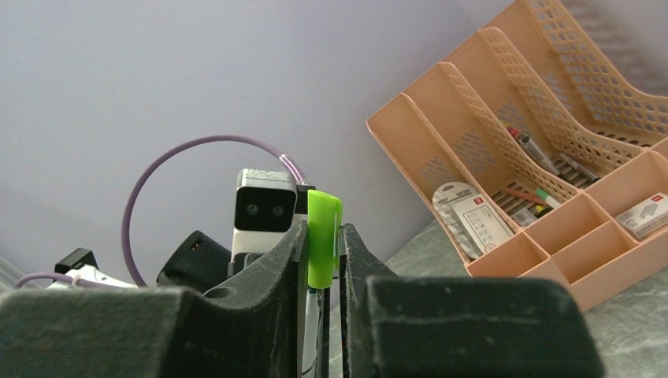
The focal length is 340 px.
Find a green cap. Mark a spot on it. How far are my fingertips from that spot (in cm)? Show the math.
Where the fingertips would meet: at (326, 230), depth ≈ 14.9 cm
Green cap: at (325, 206), depth ≈ 14.2 cm
Forward = object depth - fingertip depth = 14.2 - 14.9 = -0.7 cm
Right of the fingertips ≈ 0.0 cm
Down from the fingertips ≈ -1.1 cm
Straight-line distance = √(forward² + right² + down²) = √((-0.7)² + 0.0² + (-1.1)²) = 1.3 cm
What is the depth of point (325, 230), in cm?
14.2
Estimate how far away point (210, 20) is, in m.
0.636
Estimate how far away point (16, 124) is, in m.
0.624
